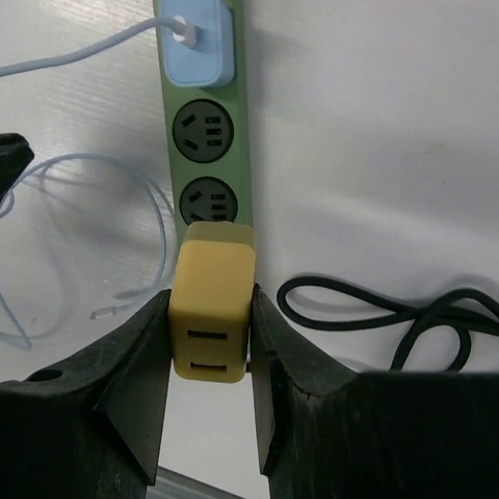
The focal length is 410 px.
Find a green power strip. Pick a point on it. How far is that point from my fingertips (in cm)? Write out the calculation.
Where the fingertips would meet: at (210, 298), depth ≈ 14.9 cm
Green power strip: at (207, 119), depth ≈ 23.4 cm
Ahead = object depth − fingertip depth = 23.4 − 14.9 = 8.5 cm
Right of the fingertips ≈ -0.5 cm
Down from the fingertips ≈ -9.2 cm
Total distance = √(ahead² + right² + down²) = √(8.5² + (-0.5)² + (-9.2)²) = 12.5 cm
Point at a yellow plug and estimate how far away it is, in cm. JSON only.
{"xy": [211, 293], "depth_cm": 12.8}
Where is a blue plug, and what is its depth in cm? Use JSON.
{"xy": [207, 64], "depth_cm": 18.5}
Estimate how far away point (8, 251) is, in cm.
32.8
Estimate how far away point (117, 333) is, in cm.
10.0
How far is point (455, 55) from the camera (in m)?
0.227
